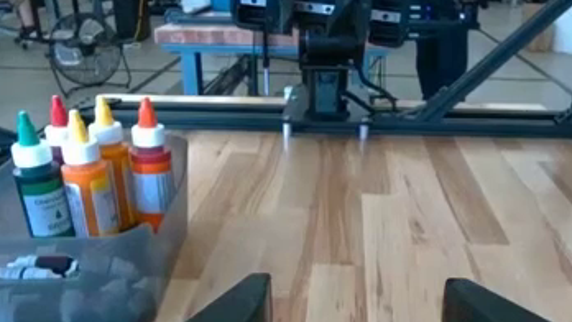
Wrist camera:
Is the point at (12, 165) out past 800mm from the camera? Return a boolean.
false

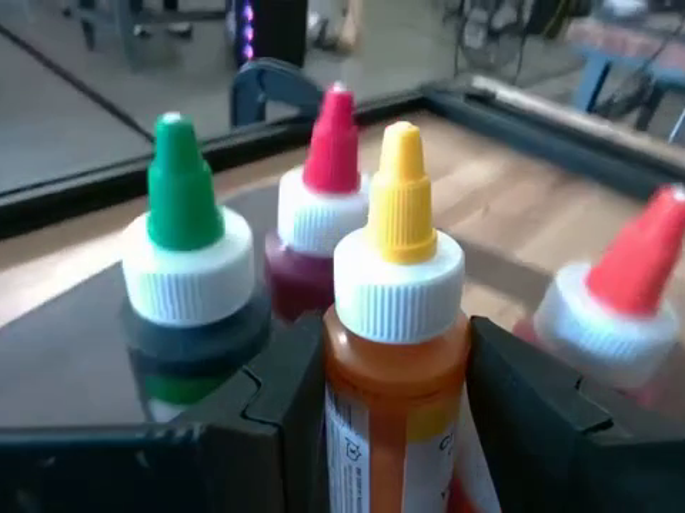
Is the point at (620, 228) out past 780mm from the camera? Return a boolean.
false

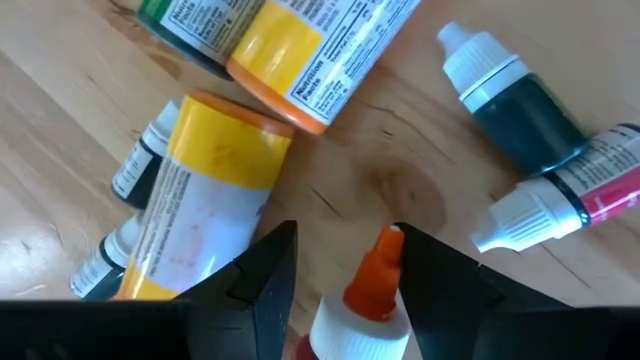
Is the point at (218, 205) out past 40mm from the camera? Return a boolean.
true

